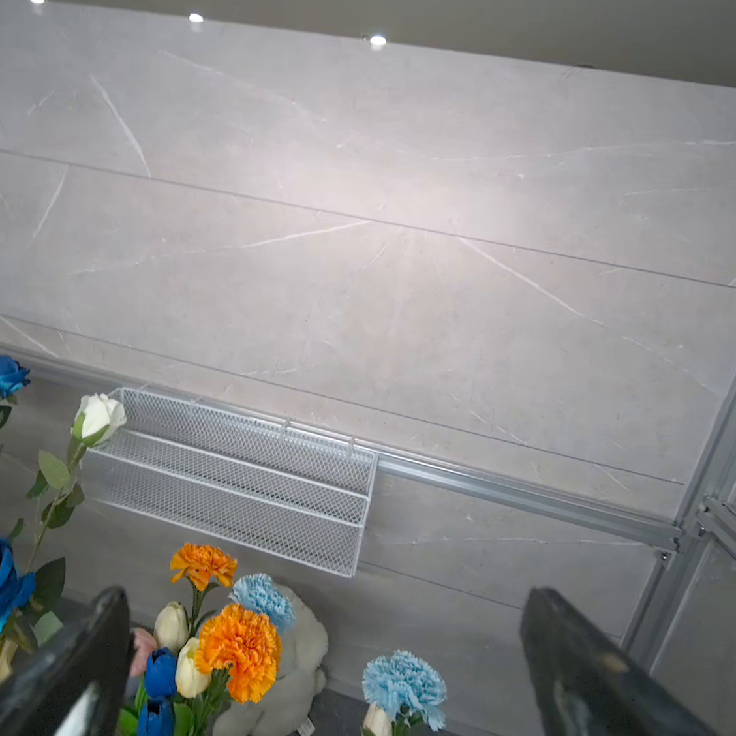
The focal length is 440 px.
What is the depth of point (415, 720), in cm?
37.4
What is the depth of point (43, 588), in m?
0.35
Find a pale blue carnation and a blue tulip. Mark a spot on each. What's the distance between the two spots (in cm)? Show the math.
Pale blue carnation: pixel (400, 679), depth ≈ 38.1 cm
Blue tulip: pixel (161, 666), depth ≈ 40.9 cm
Gap across the image ≈ 22.0 cm
Depth gap = 40.9 - 38.1 = 2.8 cm
Distance = √(gap across the image² + depth gap²) = √(22.0² + 2.8²) = 22.2 cm
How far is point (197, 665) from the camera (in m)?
0.38
